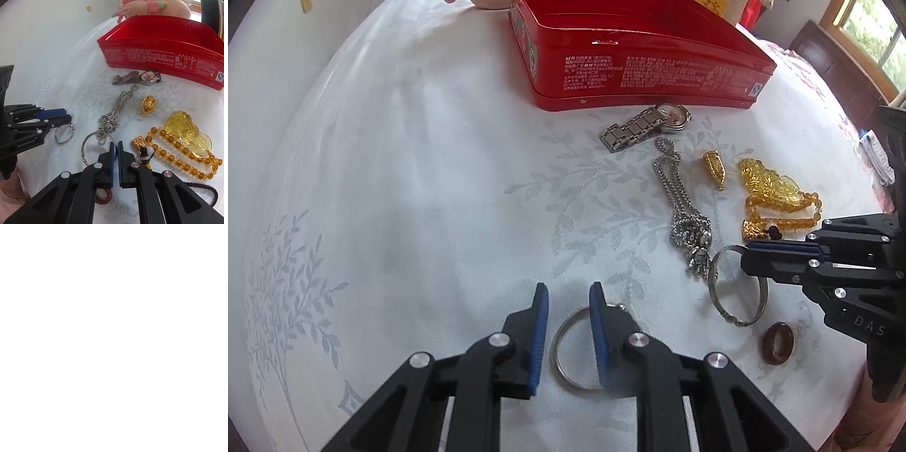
Camera-to-point at (39, 114) range? -> approx. 5.8 inches
Report the depth value at the point at (184, 177). -> approx. 3.2 inches
I want to know how far the point at (39, 114) is from the point at (168, 90). -> approx. 8.4 inches
